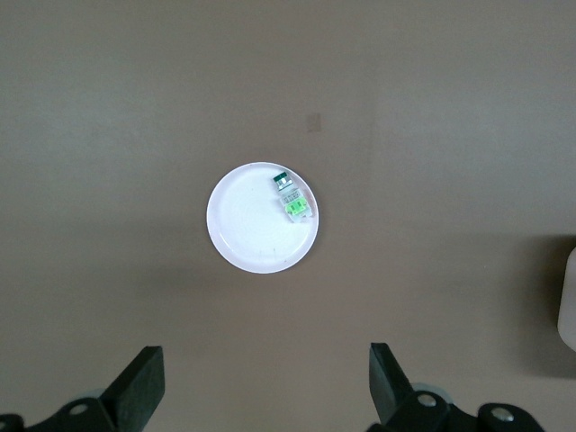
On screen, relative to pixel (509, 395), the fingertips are higher.
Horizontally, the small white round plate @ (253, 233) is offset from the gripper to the left.
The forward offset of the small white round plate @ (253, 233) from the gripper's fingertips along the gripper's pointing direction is 0.431 m.
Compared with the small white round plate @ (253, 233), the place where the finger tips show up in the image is lower.
